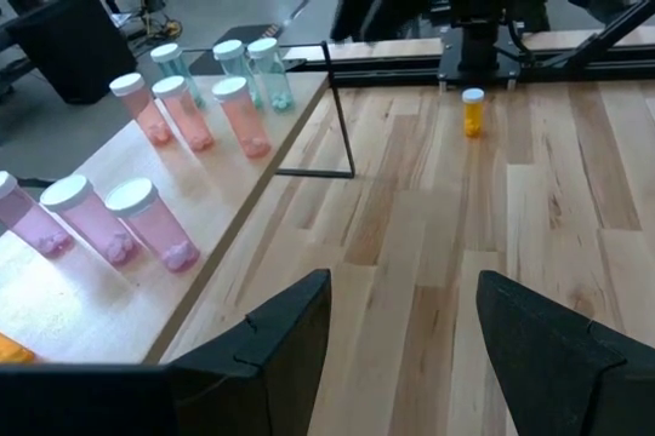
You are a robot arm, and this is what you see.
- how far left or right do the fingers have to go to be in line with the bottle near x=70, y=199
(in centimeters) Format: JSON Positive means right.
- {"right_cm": -18.5}
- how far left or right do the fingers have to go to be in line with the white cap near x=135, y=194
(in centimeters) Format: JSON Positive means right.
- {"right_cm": -14.2}
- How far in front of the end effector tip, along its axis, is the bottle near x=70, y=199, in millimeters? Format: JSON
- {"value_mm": 116}
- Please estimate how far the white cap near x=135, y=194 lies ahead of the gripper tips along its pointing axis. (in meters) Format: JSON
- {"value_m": 0.108}
